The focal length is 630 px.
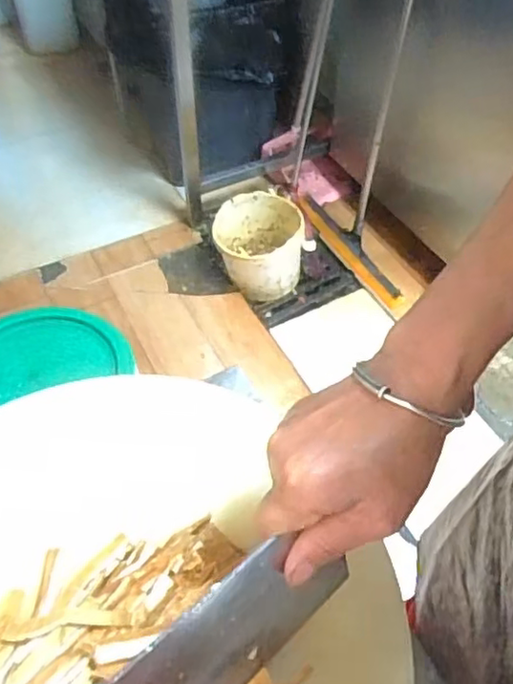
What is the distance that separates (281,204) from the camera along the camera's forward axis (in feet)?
5.713

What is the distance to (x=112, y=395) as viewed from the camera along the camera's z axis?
496 mm

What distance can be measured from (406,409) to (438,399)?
1.6 centimetres

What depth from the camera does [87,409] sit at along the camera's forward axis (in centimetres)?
49.2

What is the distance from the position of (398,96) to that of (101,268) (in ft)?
3.192

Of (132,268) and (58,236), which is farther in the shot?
(58,236)

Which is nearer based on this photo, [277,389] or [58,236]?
[277,389]

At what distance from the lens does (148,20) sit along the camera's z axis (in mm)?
1671

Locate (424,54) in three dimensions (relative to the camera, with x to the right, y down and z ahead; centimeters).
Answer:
(45.9, -78.6, 163.7)

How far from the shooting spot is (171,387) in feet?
1.635

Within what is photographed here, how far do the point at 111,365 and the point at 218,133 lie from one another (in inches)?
46.64

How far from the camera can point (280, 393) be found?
152.6 centimetres

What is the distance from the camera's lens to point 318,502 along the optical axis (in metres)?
0.305

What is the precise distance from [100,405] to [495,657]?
34.5 cm

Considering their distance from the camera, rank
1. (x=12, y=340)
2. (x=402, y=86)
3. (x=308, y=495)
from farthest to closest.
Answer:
(x=402, y=86)
(x=12, y=340)
(x=308, y=495)

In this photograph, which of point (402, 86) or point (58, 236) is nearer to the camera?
point (402, 86)

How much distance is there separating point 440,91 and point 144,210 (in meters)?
0.947

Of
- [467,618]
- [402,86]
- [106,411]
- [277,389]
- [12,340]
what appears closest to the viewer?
[106,411]

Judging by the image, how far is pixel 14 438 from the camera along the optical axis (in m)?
0.483

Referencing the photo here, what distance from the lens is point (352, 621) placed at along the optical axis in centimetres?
39.8

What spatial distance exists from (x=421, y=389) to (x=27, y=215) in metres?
1.904

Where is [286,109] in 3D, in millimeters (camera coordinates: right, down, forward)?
(97, -765, 2003)

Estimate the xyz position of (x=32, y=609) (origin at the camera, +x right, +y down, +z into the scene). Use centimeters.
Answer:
(-13.4, 16.0, 40.0)
